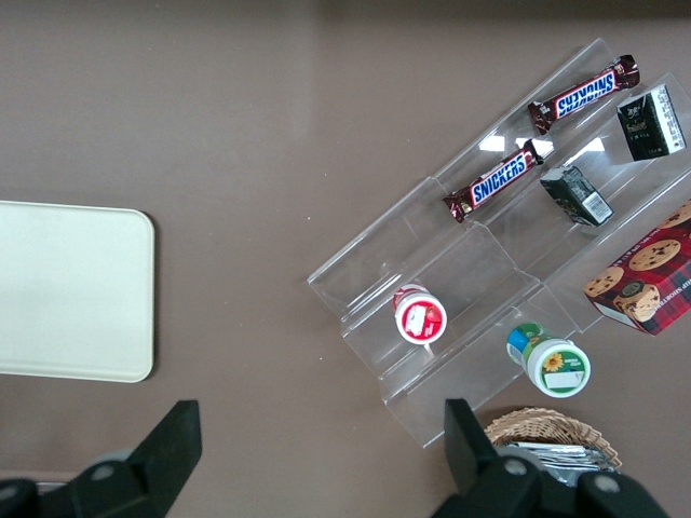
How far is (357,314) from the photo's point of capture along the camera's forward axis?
60.2cm

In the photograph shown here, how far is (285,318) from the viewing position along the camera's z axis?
0.62m

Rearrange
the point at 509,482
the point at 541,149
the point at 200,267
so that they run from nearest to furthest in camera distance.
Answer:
the point at 509,482, the point at 541,149, the point at 200,267

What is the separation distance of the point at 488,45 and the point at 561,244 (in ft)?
0.93

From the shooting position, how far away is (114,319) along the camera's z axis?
0.63 meters

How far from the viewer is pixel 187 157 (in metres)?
0.60

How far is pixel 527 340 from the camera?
1.358 feet

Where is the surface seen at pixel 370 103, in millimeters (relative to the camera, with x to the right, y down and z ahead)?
(26, -209, 584)

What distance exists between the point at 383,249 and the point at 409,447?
0.988 feet

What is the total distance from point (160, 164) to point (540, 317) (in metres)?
0.55

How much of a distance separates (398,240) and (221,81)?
1.072ft

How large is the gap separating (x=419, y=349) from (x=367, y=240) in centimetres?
16.5

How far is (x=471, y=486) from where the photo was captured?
10.4 cm

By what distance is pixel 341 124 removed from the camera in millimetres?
589

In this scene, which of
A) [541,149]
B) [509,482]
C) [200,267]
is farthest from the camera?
[200,267]

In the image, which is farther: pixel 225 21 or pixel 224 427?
pixel 224 427

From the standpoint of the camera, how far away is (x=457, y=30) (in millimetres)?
571

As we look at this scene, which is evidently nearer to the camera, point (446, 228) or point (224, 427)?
point (446, 228)

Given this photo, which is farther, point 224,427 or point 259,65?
point 224,427

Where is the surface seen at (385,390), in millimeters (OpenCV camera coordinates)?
(45, 178, 565)

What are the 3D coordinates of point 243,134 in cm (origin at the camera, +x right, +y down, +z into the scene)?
(-15.1, -16.9, 59.6)

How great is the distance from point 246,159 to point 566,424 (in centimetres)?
57.2

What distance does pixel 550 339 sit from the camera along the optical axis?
0.39 meters
